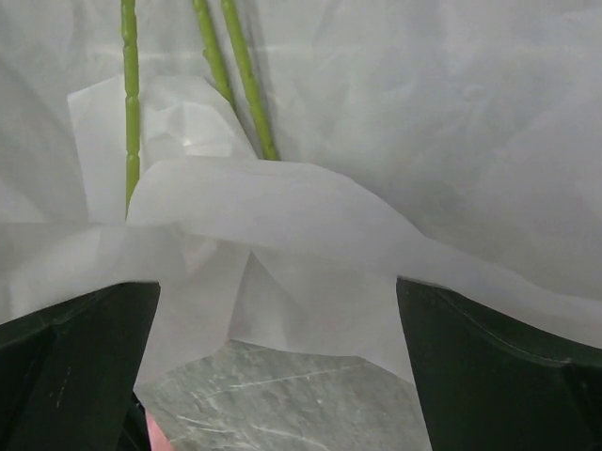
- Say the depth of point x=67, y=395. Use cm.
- ~9.0 centimeters
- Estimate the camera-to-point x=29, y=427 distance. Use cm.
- ~7.7 centimeters
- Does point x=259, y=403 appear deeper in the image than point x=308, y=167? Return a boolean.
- True
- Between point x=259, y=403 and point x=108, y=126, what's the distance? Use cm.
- ~17.5 centimeters
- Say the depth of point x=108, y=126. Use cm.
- ~18.3 centimeters
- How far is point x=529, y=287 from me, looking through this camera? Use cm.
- ~16.5 centimeters
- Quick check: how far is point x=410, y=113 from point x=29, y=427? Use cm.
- ~14.2 centimeters
